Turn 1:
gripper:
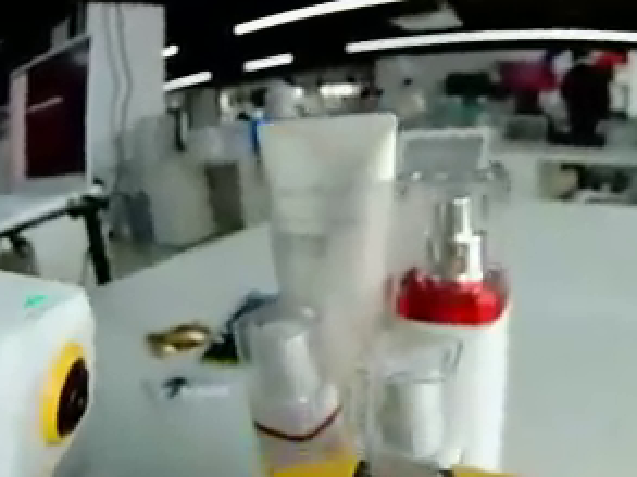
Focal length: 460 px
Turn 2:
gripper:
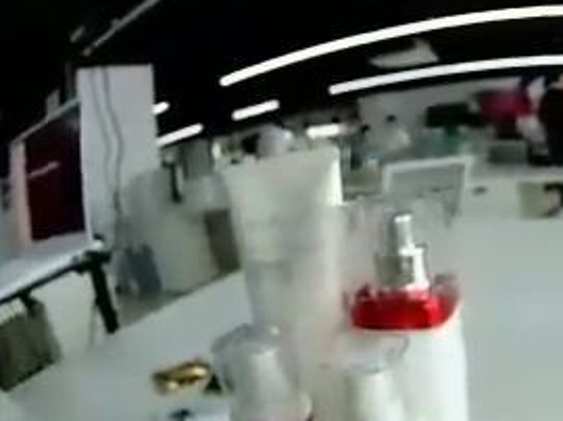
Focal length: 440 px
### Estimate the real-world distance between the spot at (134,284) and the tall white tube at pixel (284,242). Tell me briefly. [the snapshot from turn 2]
Close to 421.3 centimetres.

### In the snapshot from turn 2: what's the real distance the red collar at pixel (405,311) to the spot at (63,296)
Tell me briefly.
Estimated: 199.1 centimetres.

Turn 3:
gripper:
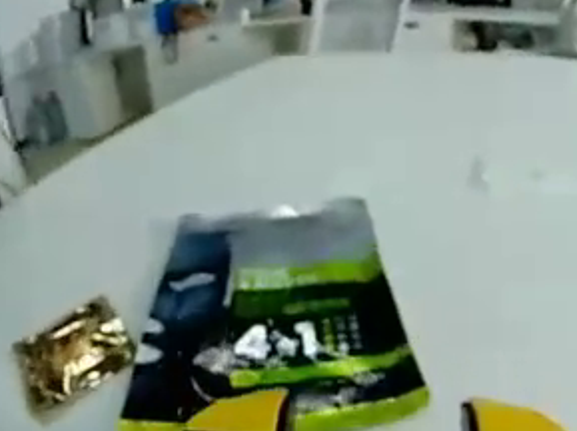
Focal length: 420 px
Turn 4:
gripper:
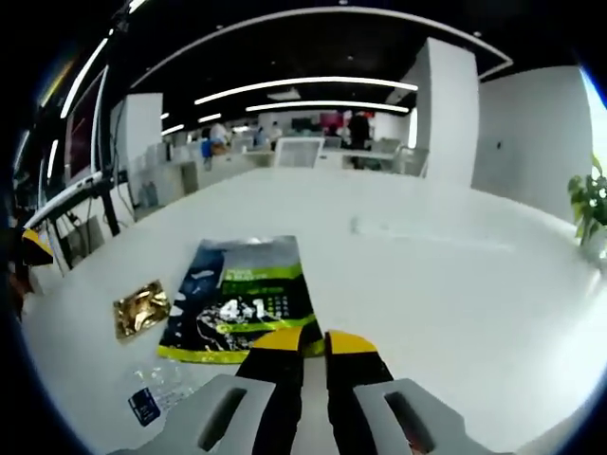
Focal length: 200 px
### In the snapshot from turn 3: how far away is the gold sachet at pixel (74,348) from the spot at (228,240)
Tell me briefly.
Around 10.9 centimetres.

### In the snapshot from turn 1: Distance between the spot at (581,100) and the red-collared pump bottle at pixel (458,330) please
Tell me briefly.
Best guess: 411.8 centimetres.

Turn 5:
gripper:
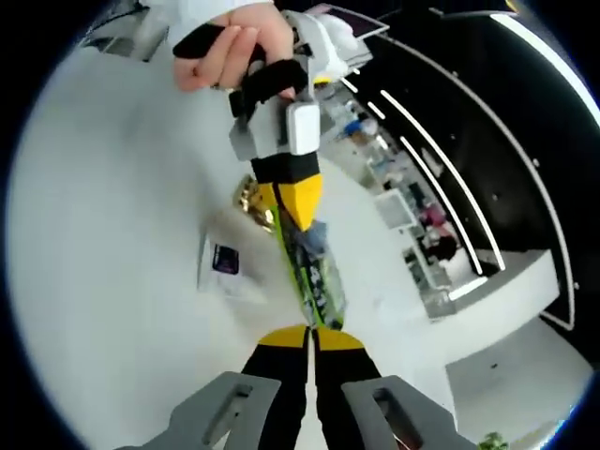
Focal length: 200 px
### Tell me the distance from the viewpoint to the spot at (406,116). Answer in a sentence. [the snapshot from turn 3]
It's 41.2 centimetres away.

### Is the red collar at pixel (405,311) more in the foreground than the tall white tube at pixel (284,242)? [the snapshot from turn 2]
yes

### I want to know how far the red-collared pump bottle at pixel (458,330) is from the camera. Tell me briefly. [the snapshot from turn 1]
14.4 centimetres from the camera.

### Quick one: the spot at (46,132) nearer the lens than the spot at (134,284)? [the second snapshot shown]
yes

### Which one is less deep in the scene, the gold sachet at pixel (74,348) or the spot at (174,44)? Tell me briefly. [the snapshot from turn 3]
Going with the gold sachet at pixel (74,348).

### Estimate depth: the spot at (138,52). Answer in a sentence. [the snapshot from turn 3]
The camera is 282.5 centimetres from the spot at (138,52).

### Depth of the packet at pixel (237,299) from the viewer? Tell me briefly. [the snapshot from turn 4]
Looks like 14.8 centimetres.

